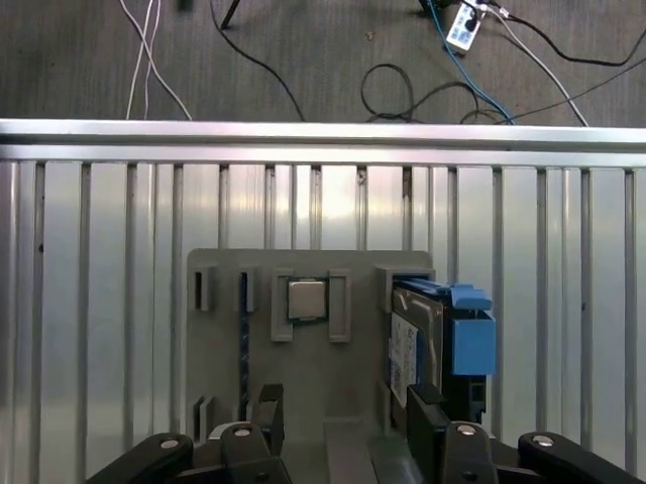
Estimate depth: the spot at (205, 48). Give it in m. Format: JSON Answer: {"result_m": 1.209}
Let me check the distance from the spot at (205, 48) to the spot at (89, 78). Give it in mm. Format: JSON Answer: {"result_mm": 365}
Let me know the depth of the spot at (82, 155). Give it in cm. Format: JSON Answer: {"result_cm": 34.6}
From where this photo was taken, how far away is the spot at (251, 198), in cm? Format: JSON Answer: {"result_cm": 34.8}
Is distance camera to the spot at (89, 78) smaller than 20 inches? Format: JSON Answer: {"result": false}
